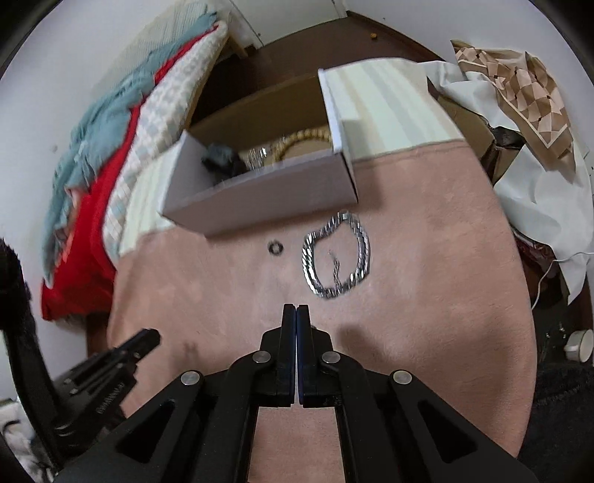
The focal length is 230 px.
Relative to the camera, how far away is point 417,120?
19.3cm

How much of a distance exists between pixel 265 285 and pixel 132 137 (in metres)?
0.649

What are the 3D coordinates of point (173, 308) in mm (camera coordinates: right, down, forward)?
(-149, 69, 249)

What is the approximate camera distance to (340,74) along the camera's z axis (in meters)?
0.262

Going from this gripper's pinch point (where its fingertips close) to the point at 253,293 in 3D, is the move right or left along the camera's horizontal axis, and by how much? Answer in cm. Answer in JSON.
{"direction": "left", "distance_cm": 4.1}

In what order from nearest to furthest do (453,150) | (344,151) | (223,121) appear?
(344,151) < (453,150) < (223,121)

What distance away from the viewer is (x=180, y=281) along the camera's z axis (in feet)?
0.838

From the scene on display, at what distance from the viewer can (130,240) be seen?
349 millimetres

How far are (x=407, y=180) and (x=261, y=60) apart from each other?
191.6 centimetres

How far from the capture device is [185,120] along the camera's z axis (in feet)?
1.838

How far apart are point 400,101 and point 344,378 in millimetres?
285

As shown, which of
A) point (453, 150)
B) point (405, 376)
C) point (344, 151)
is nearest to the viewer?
point (405, 376)

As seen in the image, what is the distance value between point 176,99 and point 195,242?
24.21 inches

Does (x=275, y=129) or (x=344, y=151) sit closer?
(x=344, y=151)

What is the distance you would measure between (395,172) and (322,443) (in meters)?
0.248

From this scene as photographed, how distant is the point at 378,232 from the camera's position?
0.179 meters

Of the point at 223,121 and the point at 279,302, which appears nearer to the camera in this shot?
the point at 279,302

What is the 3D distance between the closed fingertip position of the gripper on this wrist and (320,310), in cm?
5.6

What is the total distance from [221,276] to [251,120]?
0.589 feet

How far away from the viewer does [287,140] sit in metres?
0.246

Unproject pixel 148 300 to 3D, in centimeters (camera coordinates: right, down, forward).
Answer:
(-21.0, 6.9, 27.5)

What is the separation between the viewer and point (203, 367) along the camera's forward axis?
0.208 m

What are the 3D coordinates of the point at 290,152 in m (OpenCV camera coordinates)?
(-0.005, -0.112, 0.241)

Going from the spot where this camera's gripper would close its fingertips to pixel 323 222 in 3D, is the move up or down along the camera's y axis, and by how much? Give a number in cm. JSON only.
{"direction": "up", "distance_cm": 6.3}

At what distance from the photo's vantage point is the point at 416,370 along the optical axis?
5.34 inches

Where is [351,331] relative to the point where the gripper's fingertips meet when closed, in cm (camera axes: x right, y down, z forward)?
(4.2, 2.4, 3.6)

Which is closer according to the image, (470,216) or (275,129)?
(470,216)
